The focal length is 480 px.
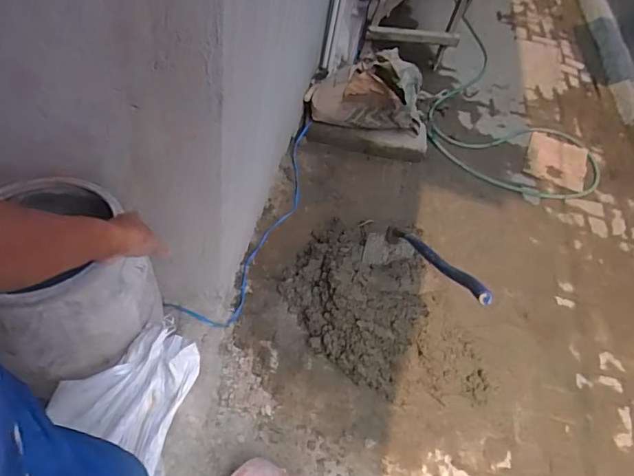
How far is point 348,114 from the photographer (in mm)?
1811

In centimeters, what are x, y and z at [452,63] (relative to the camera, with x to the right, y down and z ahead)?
(56.1, -72.4, 199.8)

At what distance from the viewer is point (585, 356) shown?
1.538 meters

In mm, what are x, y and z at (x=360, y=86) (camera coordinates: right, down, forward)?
(151, -524, 1662)

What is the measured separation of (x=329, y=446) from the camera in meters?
1.343

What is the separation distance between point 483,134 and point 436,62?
0.358 m

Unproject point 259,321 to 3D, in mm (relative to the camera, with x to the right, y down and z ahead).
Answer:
(-179, 261, 1503)

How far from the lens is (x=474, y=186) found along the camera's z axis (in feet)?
6.185

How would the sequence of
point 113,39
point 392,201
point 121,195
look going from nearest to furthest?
point 113,39, point 121,195, point 392,201

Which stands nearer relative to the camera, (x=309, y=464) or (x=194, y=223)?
(x=194, y=223)

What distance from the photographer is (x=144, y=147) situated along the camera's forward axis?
96.3cm

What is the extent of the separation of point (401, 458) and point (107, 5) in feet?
4.221

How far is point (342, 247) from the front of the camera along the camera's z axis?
61.85 inches

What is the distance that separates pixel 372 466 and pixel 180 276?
741 millimetres

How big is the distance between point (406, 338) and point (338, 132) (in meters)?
0.901

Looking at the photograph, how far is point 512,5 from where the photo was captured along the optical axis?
6.864 ft

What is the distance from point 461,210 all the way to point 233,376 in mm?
1030

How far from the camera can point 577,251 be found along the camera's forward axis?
175.4 centimetres

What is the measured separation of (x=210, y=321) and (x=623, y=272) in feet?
4.698

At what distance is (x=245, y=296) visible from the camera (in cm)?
152.2

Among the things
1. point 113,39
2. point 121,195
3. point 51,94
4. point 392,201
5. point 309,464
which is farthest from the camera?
point 392,201

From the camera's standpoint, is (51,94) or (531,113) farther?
(531,113)

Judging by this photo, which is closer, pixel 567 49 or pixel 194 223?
pixel 194 223
